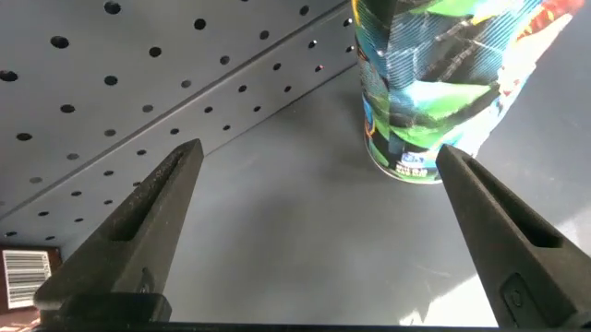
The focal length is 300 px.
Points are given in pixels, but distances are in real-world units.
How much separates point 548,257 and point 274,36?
0.505ft

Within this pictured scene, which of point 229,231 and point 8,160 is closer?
point 8,160

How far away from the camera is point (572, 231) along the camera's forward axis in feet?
0.536

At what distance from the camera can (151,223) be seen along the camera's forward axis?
8.4cm

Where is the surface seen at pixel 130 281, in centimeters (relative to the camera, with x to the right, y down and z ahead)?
(-4.0, 2.7, 7.2)

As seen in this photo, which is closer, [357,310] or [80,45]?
[80,45]

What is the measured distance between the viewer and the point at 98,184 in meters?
0.194

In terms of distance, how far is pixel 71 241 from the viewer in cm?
22.5

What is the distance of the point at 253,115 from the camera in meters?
0.213

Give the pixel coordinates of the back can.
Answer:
(434, 83)

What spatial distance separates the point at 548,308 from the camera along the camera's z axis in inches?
2.75

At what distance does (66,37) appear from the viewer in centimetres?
11.9

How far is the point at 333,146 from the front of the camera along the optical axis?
0.209 m

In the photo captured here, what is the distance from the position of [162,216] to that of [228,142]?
139mm

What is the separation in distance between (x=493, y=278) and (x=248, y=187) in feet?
0.509

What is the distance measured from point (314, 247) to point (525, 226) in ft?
0.389

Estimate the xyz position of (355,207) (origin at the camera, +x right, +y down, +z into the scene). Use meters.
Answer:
(0.038, 0.023, 0.190)

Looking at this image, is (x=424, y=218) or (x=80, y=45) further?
(x=424, y=218)
